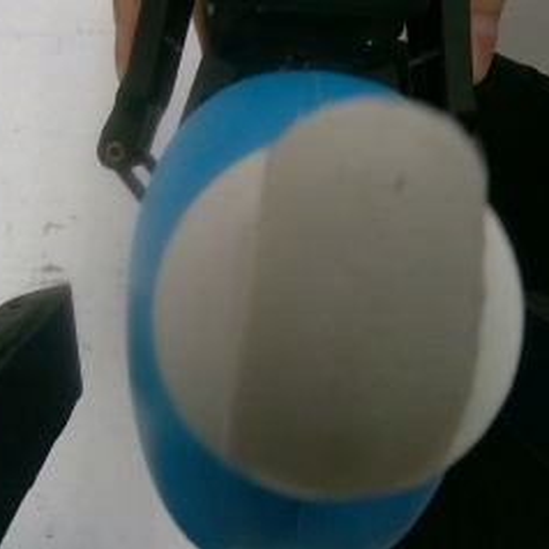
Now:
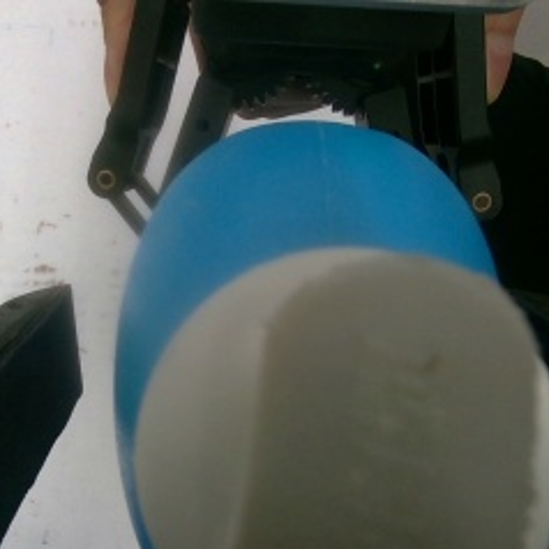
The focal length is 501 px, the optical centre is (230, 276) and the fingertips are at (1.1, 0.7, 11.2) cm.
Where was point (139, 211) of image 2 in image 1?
[144, 183]
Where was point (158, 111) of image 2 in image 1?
[163, 90]
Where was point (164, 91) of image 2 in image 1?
[170, 71]
